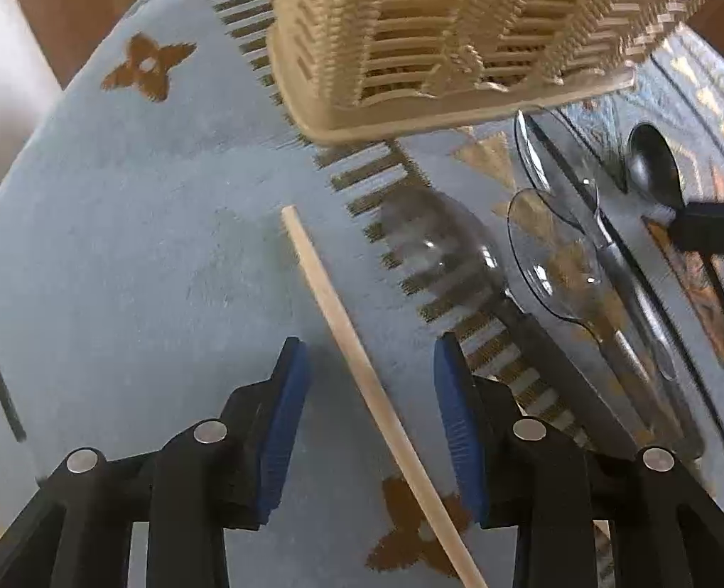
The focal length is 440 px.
What's the z-distance of the blue patterned cloth @ 148,269 from the camera?
5.0 inches
From where this photo was taken, how far away is the spot at pixel 398,251?
5.5 inches
Compare the depth of the spot at pixel 624,179 and the thin pale wooden chopstick @ 375,396; which is closer to the camera?
the thin pale wooden chopstick @ 375,396
